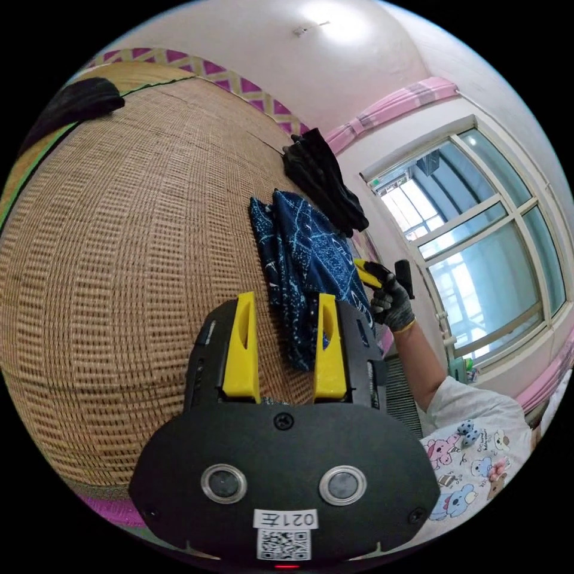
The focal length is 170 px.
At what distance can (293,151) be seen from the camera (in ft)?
1.575

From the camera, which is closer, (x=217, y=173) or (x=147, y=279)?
(x=147, y=279)

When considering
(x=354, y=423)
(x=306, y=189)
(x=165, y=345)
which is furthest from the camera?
(x=306, y=189)

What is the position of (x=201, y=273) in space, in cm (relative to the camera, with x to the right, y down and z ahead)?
(-9.6, -2.1, 16.7)

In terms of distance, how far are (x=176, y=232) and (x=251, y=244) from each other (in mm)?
111

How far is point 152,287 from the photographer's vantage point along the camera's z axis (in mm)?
122

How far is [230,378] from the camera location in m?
0.066

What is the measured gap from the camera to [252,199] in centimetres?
26.9

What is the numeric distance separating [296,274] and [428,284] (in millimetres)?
1432

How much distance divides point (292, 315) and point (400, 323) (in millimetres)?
322

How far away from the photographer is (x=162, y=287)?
13.0cm

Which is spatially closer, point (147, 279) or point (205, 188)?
point (147, 279)

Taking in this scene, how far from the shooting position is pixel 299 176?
0.501 m

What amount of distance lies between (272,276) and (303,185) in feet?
1.536

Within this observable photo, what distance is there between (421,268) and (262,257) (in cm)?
146.4

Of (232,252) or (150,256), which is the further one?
(232,252)

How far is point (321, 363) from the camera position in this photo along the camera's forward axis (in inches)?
2.88

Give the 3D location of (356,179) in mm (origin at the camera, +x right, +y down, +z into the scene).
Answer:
(678, -1148, 1409)

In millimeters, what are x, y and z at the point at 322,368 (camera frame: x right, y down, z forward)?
(15, 34, 71)

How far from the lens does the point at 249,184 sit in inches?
12.15

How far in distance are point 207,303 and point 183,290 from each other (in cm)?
2.8

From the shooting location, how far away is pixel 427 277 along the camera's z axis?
1.113 meters

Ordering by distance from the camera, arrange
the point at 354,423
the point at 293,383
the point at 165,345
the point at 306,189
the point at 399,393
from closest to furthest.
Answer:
1. the point at 354,423
2. the point at 165,345
3. the point at 293,383
4. the point at 306,189
5. the point at 399,393
